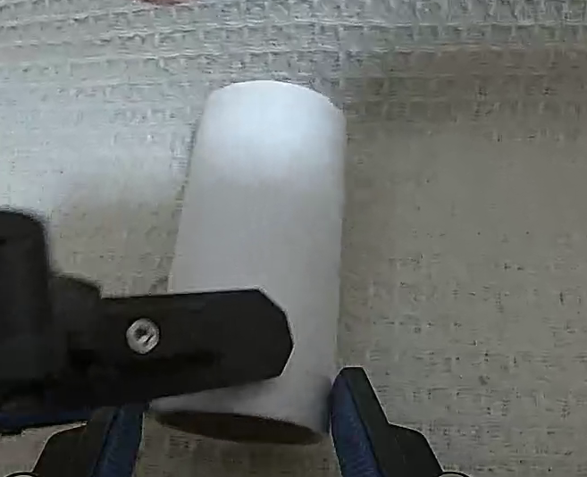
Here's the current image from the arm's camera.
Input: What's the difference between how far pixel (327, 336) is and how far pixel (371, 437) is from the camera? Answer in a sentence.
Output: Seen from the camera, pixel (327, 336) lies further off than pixel (371, 437) by about 2.3 cm.
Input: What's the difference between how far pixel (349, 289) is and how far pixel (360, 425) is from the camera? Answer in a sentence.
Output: Seen from the camera, pixel (349, 289) lies further off than pixel (360, 425) by about 4.5 cm.
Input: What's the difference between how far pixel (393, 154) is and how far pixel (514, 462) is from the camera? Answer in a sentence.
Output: Seen from the camera, pixel (393, 154) lies further off than pixel (514, 462) by about 5.0 cm.
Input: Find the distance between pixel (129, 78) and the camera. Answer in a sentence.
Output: The scene depth at pixel (129, 78) is 16.7 cm.
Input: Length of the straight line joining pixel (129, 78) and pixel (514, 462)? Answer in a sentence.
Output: The direct distance between pixel (129, 78) and pixel (514, 462) works out to 15.5 cm.
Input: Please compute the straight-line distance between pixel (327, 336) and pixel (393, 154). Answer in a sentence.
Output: The direct distance between pixel (327, 336) and pixel (393, 154) works out to 6.5 cm.
